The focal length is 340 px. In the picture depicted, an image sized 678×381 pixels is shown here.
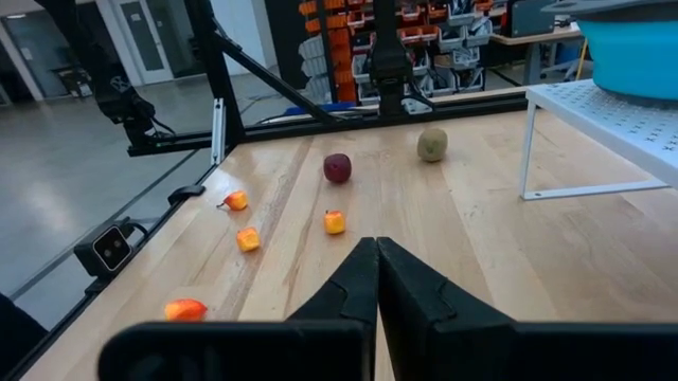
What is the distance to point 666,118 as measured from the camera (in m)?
0.249

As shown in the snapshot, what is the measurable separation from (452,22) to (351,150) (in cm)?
183.9

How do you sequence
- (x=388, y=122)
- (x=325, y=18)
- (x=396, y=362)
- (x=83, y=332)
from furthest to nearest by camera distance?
(x=325, y=18) > (x=388, y=122) > (x=83, y=332) > (x=396, y=362)

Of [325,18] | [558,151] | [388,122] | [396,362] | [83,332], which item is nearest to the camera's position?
[396,362]

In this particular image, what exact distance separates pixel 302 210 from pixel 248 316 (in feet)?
0.625

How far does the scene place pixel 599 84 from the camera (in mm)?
301

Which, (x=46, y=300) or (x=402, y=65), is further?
(x=46, y=300)

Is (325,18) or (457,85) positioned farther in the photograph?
(325,18)

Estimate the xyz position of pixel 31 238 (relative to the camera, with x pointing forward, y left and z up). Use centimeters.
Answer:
(236.3, 217.2, -32.9)

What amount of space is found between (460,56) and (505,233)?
210.0 cm

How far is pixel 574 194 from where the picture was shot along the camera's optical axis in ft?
1.372

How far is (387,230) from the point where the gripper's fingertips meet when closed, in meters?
0.309

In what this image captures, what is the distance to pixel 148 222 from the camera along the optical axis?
2.340 metres

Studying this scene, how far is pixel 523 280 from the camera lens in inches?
12.30

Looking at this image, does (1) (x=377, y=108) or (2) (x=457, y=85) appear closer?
(1) (x=377, y=108)

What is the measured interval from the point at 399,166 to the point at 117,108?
0.632m

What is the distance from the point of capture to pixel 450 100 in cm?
78.7

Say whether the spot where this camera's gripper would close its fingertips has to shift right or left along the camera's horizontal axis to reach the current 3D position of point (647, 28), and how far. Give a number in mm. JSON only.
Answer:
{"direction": "right", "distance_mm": 199}

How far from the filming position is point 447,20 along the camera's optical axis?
208.8 cm

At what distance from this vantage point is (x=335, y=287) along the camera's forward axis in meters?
0.071

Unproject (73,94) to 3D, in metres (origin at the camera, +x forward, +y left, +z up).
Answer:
(5.325, 4.225, 1.537)

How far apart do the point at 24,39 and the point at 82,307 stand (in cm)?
660.9

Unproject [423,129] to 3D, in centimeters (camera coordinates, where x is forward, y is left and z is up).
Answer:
(69.9, -16.9, 12.8)

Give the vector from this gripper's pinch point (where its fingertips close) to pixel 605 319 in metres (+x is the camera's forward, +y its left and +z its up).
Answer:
(0.157, -0.199, -0.082)

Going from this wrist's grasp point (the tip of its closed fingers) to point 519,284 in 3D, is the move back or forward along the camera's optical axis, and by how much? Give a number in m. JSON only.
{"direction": "forward", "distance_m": 0.201}

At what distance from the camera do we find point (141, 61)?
17.293 ft

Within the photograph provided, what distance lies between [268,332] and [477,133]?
0.664 metres
